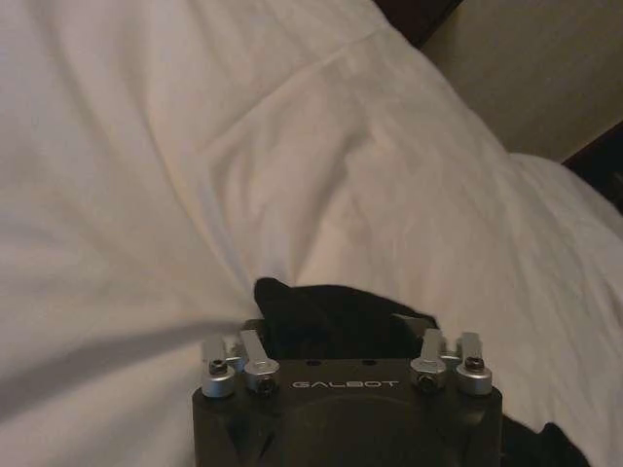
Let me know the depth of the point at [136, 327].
Roughly 144 mm

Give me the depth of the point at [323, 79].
Roughly 426 mm

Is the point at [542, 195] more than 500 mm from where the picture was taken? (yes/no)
Yes

